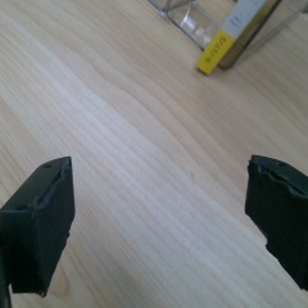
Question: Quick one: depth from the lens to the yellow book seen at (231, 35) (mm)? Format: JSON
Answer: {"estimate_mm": 204}

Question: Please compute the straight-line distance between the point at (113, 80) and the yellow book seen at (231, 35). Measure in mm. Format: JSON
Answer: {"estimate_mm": 92}

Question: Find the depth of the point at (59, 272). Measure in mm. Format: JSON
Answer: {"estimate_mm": 138}

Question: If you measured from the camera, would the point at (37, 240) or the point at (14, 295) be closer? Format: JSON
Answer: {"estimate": "point at (37, 240)"}

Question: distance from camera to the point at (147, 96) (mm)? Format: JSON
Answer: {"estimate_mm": 210}

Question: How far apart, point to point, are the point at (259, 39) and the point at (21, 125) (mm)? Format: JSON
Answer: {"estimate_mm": 244}

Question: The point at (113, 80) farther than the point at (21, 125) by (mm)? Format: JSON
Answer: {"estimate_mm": 39}

